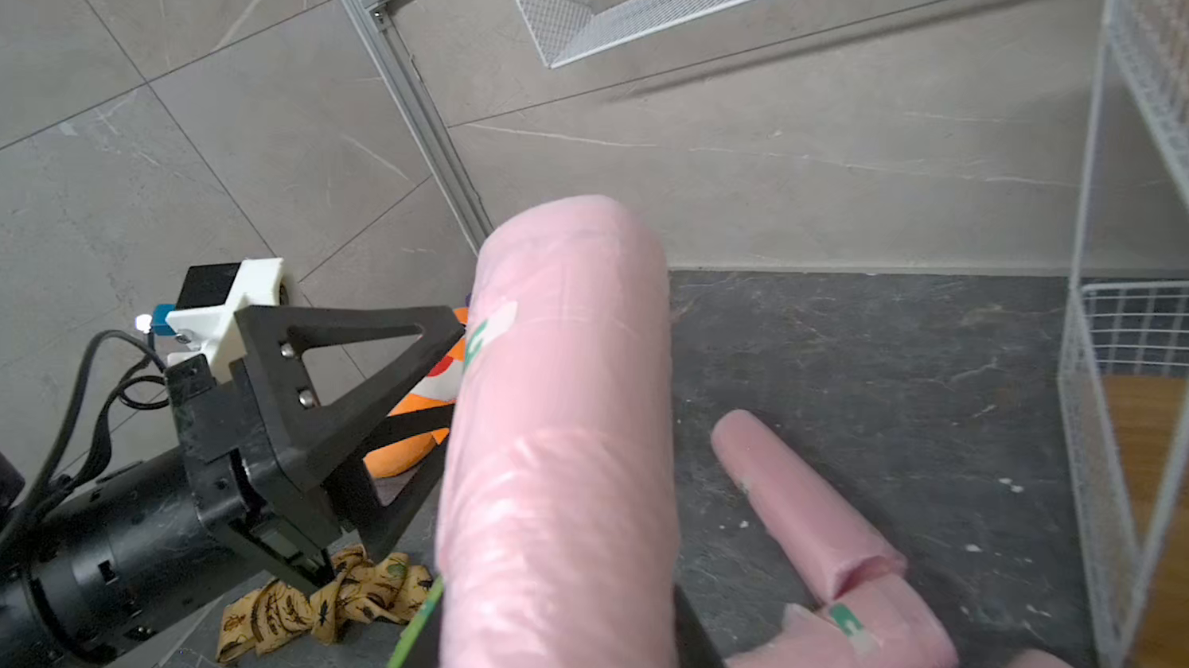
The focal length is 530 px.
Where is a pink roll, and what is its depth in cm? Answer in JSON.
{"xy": [834, 545], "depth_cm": 31.9}
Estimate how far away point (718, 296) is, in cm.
60.8
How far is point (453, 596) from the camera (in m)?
0.08
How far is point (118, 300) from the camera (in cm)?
55.8
